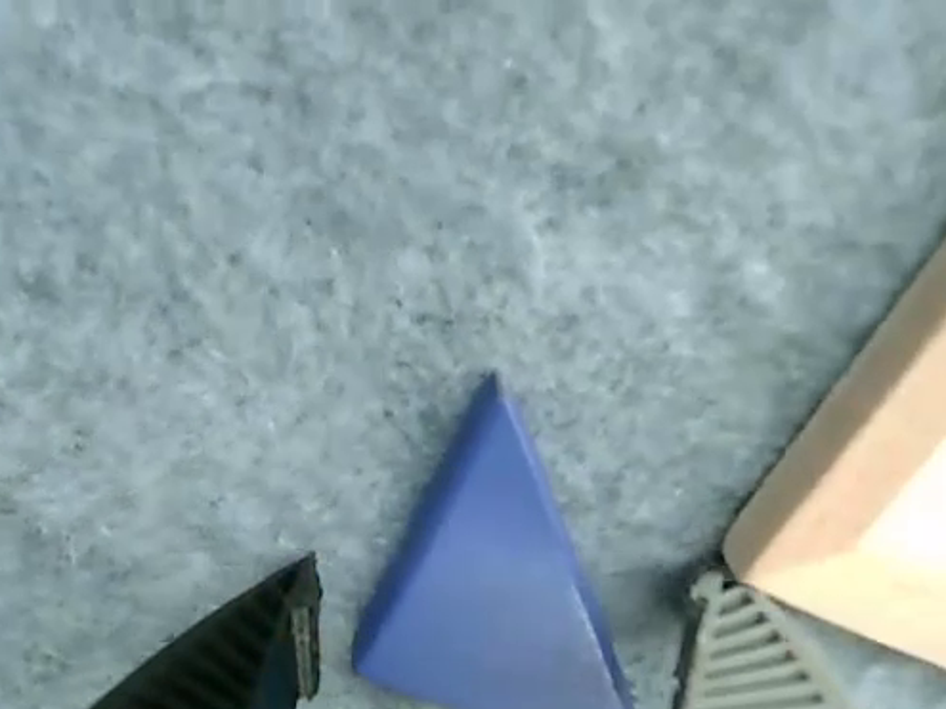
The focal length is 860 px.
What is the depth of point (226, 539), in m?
0.121
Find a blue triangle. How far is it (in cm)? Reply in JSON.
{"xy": [482, 625], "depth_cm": 11.5}
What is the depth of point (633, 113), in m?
0.094
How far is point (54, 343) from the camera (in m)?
0.109
